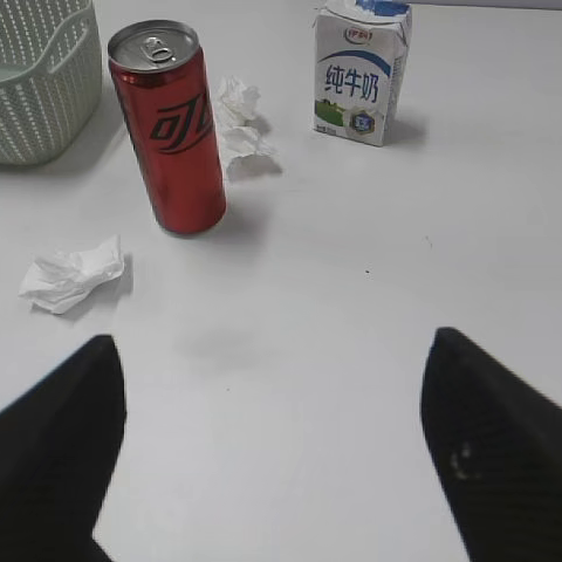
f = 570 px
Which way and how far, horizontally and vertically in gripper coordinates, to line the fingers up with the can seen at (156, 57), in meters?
Move 0.064 meters to the left and 0.042 meters up.

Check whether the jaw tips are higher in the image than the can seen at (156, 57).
No.

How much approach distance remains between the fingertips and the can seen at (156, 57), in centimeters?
It's 25.1 centimeters.

